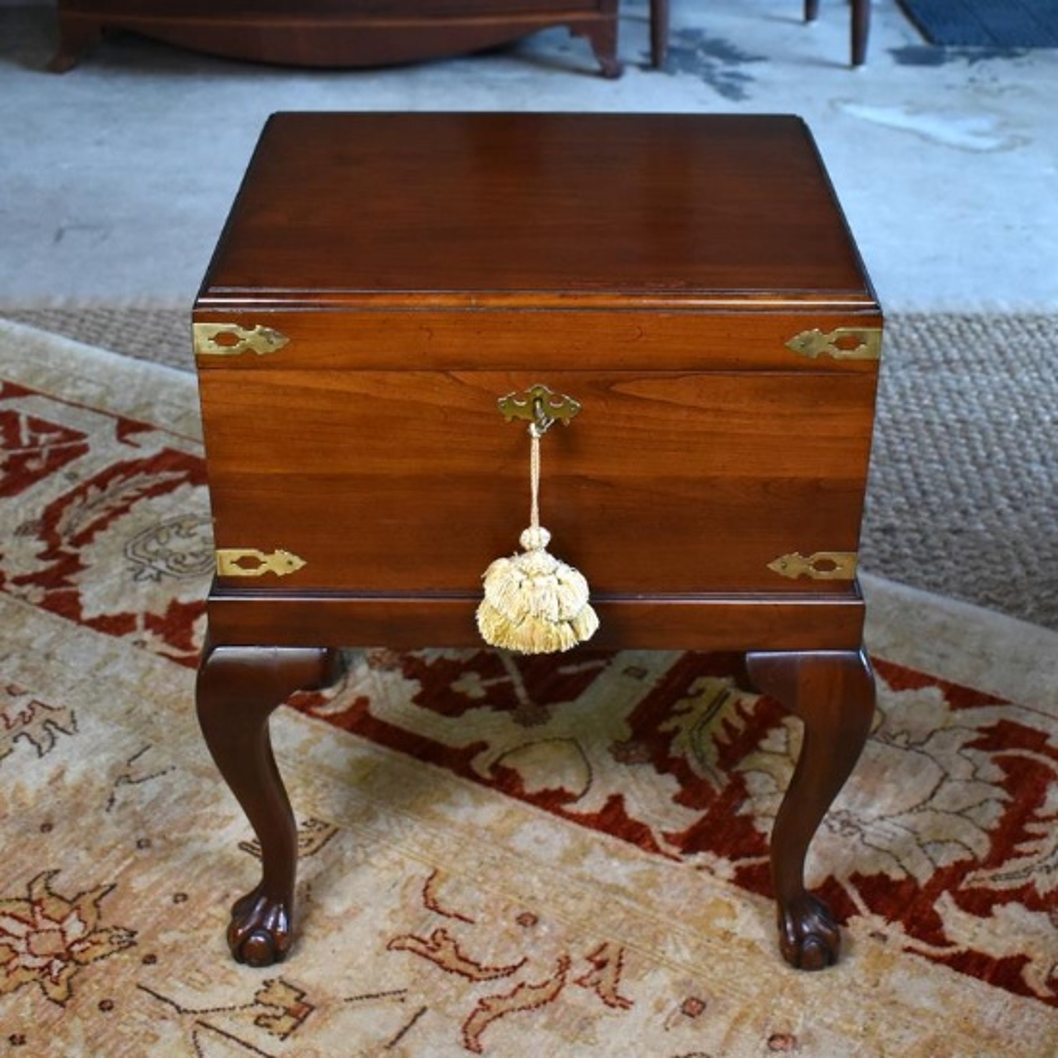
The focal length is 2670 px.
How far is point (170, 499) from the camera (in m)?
2.785
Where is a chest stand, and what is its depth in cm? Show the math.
Location: (272, 816)
Opposite edges: (220, 770), (843, 781)
Apparent size = √((843 − 220)² + (781 − 770)²) = 623 px
Real size ≈ 47.2 cm
Distance = focal length × real size / apparent size = 2670 × 47.2 / 623 = 202.3 cm
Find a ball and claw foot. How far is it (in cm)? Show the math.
Location: (258, 930)
Opposite edges: (258, 887), (258, 966)
Apparent size = 966 − 887 = 79 px
Real size ≈ 6.3 cm
Distance = focal length × real size / apparent size = 2670 × 6.3 / 79 = 212.9 cm
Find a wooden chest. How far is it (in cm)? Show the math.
Location: (570, 310)
Opposite edges: (201, 374), (870, 414)
Apparent size = √((870 − 201)² + (414 − 374)²) = 670 px
Real size ≈ 48.3 cm
Distance = focal length × real size / apparent size = 2670 × 48.3 / 670 = 192.5 cm
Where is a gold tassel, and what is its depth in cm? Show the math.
Location: (535, 589)
Opposite edges: (531, 424), (537, 653)
Apparent size = √((537 − 531)² + (653 − 424)²) = 229 px
Real size ≈ 16.4 cm
Distance = focal length × real size / apparent size = 2670 × 16.4 / 229 = 191.2 cm
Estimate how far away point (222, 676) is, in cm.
198.0
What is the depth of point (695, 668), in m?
2.490
